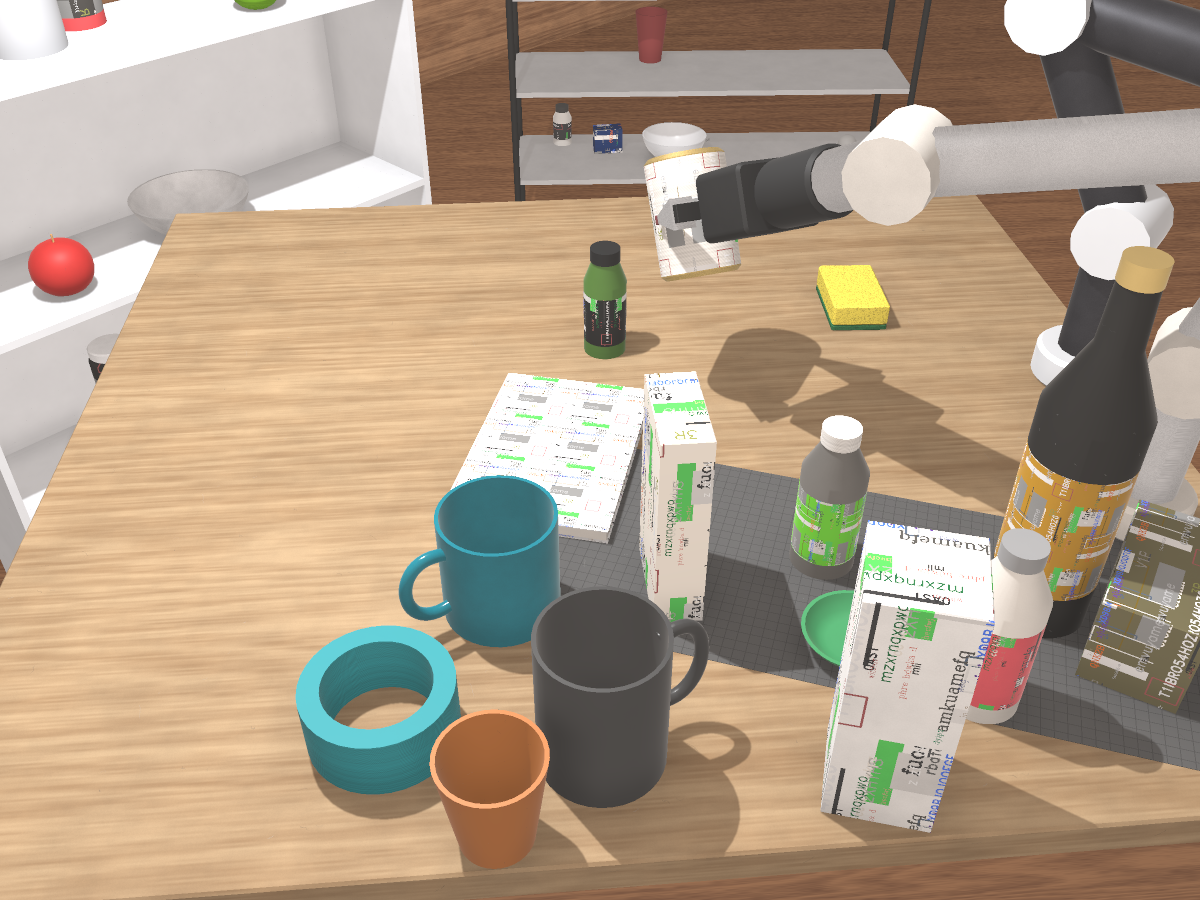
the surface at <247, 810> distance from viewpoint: 0.734 metres.
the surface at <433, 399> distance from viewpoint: 1.101 metres.
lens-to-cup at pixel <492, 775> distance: 0.725 metres.
